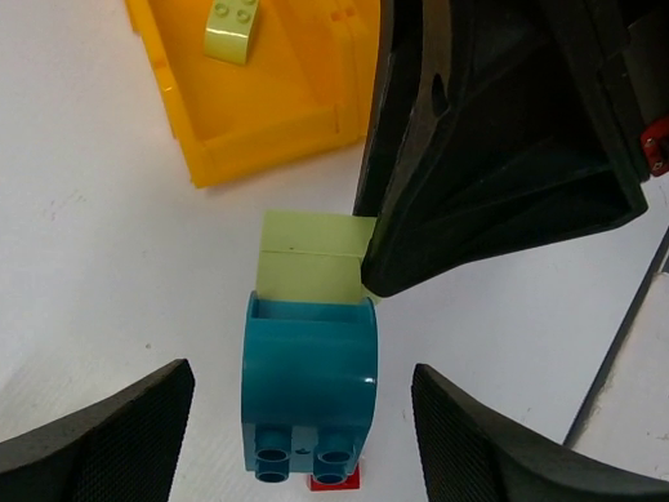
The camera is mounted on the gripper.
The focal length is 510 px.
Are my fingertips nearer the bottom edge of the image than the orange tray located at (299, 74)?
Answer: yes
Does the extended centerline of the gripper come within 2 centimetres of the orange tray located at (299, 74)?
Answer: no
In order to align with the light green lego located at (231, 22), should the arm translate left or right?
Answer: left
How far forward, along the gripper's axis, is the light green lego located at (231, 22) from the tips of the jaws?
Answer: around 31 centimetres
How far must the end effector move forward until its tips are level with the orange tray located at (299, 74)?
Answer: around 30 centimetres
